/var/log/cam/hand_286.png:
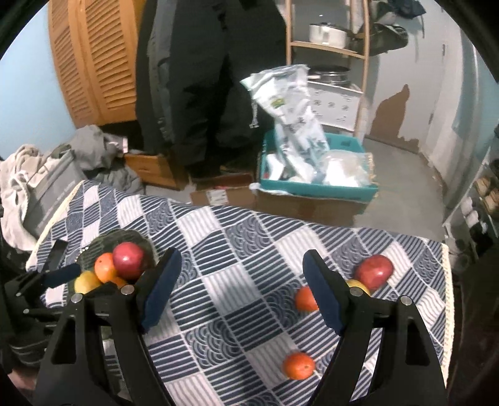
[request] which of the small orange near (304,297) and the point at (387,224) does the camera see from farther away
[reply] The point at (387,224)
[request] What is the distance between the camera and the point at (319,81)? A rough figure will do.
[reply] Roughly 62 cm
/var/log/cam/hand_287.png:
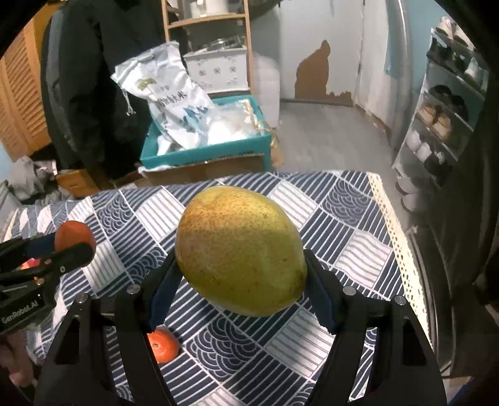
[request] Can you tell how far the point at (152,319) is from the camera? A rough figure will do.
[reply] Roughly 6 cm
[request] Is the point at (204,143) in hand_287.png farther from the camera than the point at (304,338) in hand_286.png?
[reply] Yes
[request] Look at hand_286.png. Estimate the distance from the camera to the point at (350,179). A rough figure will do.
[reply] Roughly 50 cm
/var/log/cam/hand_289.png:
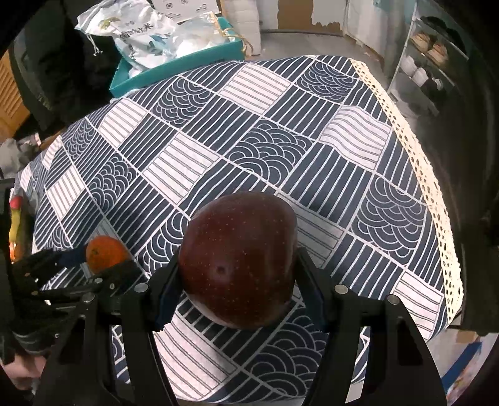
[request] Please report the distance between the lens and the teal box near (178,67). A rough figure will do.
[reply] Roughly 35 cm
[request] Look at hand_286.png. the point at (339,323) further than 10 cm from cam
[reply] No
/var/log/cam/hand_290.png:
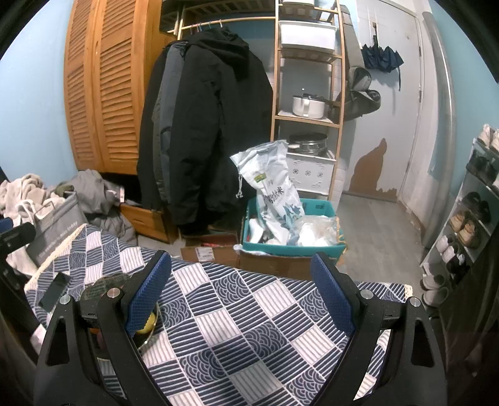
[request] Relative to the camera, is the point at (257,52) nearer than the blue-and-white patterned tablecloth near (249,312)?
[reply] No
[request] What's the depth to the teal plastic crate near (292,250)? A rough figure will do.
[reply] Roughly 59 cm
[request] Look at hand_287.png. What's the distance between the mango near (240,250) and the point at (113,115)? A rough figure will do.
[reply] Roughly 70 cm
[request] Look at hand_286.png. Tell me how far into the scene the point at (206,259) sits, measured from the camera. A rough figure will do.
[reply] Roughly 33 cm
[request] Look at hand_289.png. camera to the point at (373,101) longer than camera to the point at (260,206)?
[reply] Yes
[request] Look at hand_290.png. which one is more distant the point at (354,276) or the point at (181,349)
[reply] The point at (354,276)
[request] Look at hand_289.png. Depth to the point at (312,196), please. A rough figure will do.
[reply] Roughly 17 cm
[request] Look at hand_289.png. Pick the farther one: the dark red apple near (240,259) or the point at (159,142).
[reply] The point at (159,142)
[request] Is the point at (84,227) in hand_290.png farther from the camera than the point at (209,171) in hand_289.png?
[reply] Yes
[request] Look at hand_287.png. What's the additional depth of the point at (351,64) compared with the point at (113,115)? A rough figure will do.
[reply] Roughly 58 cm
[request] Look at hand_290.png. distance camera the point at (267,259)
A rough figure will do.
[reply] Roughly 62 cm
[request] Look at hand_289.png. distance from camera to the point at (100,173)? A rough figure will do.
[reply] Roughly 22 cm
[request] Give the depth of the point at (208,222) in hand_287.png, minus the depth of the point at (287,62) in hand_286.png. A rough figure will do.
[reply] -45 cm
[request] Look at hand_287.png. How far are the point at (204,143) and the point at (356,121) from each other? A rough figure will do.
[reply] Roughly 132 cm
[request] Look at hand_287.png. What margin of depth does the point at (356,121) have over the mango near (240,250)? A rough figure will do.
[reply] Roughly 113 cm
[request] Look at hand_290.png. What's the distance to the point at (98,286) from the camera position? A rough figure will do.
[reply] Roughly 37 cm
